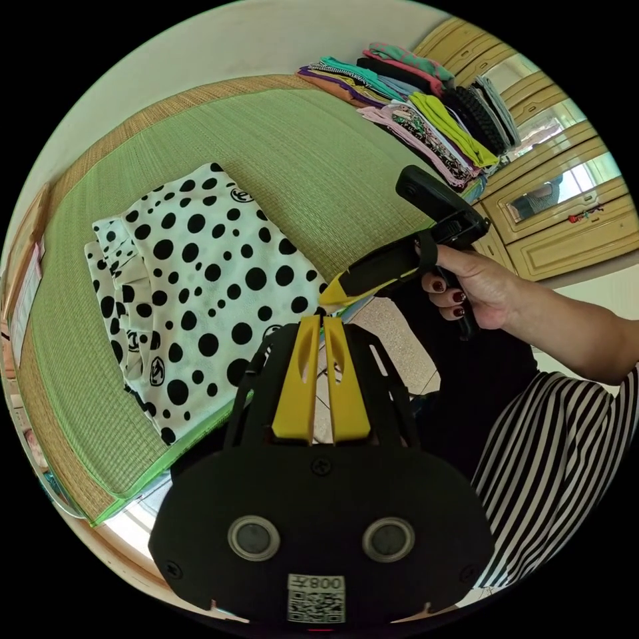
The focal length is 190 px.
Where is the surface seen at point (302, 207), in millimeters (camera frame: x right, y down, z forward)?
(-33, -193, 268)

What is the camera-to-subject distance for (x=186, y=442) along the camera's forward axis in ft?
0.570

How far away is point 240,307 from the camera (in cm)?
21.0

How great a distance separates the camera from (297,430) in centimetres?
6.2

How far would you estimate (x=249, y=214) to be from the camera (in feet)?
0.721

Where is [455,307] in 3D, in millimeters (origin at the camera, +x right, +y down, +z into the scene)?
(144, -20, 172)

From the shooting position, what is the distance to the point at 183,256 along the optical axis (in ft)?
0.638

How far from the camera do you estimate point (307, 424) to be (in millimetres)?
65

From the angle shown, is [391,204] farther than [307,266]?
Yes

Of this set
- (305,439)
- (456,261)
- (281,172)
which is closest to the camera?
(305,439)

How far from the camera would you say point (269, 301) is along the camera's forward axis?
0.220 meters

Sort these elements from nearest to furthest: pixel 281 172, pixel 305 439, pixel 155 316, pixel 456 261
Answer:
pixel 305 439 → pixel 456 261 → pixel 155 316 → pixel 281 172

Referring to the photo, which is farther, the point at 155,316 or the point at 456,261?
the point at 155,316

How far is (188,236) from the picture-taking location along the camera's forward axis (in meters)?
0.196

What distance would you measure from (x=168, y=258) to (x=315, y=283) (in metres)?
0.206

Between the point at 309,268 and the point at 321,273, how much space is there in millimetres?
27

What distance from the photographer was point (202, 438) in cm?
18.0

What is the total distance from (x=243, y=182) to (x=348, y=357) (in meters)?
0.338

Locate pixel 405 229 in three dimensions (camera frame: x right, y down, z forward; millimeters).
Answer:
(165, -191, 324)

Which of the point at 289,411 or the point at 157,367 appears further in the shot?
the point at 157,367

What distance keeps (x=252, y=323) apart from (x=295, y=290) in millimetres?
66

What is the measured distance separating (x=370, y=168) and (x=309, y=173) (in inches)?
6.57
